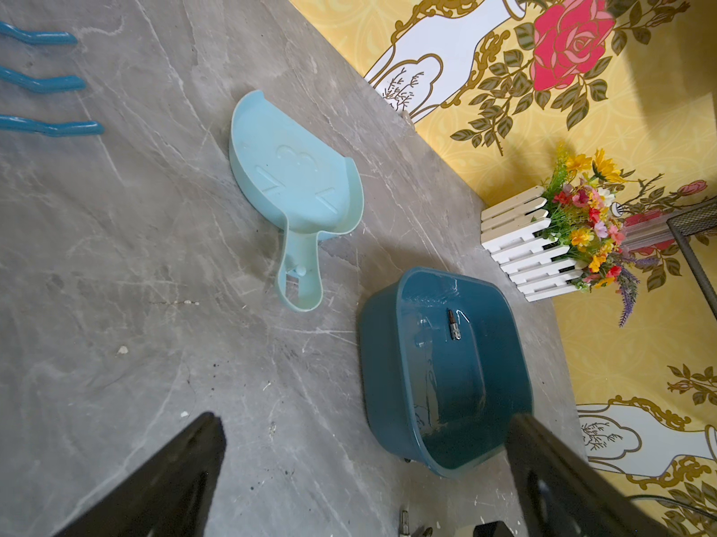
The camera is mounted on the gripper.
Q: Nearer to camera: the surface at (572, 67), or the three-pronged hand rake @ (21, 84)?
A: It looks like the three-pronged hand rake @ (21, 84) is nearer.
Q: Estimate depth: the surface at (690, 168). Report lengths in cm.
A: Approximately 59 centimeters.
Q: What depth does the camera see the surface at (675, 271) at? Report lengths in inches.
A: Roughly 27 inches.
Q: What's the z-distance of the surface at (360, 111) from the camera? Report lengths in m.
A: Estimated at 0.42 meters.
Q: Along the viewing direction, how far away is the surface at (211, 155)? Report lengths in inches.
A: Maybe 10 inches.
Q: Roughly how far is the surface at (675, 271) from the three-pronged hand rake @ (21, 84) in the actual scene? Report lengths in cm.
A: It's about 106 centimeters.
